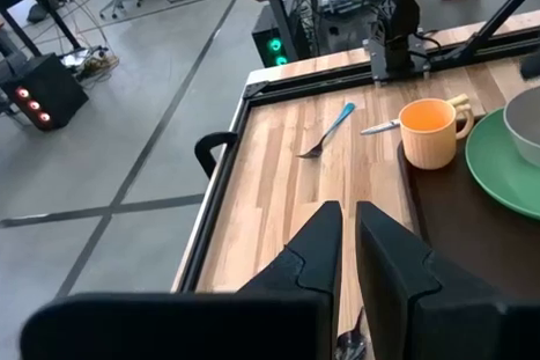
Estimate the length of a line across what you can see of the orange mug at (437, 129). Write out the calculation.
Actual size: about 11.1 cm
Edge pixels: (433, 98), (443, 166)
Size in the image = sqrt((443 - 433)^2 + (166 - 98)^2) = 69 px
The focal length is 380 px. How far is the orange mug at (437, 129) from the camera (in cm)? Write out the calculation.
Distance from the camera = focal length * actual size / size in the image = 380 * 11.1 / 69 = 61.1 cm
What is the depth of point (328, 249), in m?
0.076
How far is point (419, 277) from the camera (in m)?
0.065
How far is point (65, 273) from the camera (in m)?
1.907
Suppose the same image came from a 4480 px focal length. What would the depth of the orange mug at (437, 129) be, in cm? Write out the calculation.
Distance from the camera = focal length * actual size / size in the image = 4480 * 11.1 / 69 = 720.7 cm
